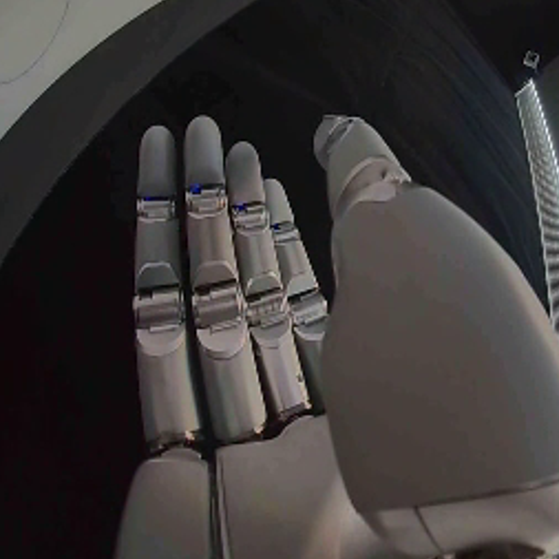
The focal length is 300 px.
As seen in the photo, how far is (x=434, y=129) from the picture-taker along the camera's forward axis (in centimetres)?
99.0

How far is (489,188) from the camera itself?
3.544 ft

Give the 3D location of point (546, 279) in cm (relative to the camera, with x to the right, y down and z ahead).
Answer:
(141.0, 4.1, 115.8)

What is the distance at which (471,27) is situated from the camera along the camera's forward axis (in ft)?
5.947

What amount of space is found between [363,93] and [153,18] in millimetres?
800

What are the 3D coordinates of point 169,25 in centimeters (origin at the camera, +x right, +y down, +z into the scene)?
(-11.6, -18.2, 23.7)

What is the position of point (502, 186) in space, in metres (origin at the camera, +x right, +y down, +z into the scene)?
(1.098, -0.362, 1.161)

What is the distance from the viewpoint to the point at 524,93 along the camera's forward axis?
1784 mm

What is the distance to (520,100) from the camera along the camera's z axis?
1.823m

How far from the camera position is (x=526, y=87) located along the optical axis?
5.829 ft

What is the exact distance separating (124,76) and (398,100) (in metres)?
0.974

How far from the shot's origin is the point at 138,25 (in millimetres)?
199

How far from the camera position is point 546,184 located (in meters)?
1.351

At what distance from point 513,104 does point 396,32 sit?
161.8 centimetres

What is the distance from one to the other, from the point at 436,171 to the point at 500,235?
1.405ft

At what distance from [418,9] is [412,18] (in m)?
0.211

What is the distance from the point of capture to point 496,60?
6.166 ft
